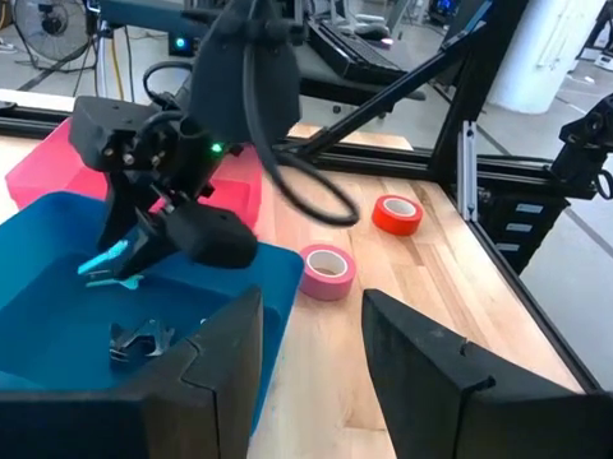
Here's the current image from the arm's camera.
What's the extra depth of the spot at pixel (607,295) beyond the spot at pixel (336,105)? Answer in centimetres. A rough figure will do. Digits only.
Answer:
109
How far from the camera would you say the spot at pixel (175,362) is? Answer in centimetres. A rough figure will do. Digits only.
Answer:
7
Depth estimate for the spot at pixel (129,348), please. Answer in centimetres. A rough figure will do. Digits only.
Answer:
32
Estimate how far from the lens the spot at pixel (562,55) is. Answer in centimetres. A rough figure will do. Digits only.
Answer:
360
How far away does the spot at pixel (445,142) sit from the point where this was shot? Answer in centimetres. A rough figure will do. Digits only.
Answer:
66
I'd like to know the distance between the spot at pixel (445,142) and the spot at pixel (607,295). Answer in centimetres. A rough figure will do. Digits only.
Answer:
188
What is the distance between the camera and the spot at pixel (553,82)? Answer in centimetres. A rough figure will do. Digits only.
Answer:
371
